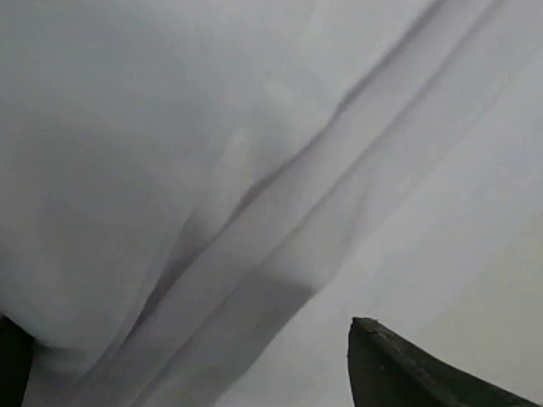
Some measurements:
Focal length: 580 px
The distance from the camera to the spot at pixel x=508, y=275 is 0.23 m.
Looking through the camera, the spot at pixel x=347, y=289 is about 0.19 m away.
The distance between the lens and the spot at pixel x=97, y=167 is 0.13 m.
The range from the camera to the spot at pixel x=316, y=210 is 0.17 m.
The range from the camera to the white cloth located at x=41, y=128 is 0.12 m.
Of the two, the spot at pixel x=24, y=95 and the spot at pixel x=49, y=374, the farther is the spot at pixel x=49, y=374.
Judging by eye, the spot at pixel x=289, y=163 is 0.16 m from the camera.
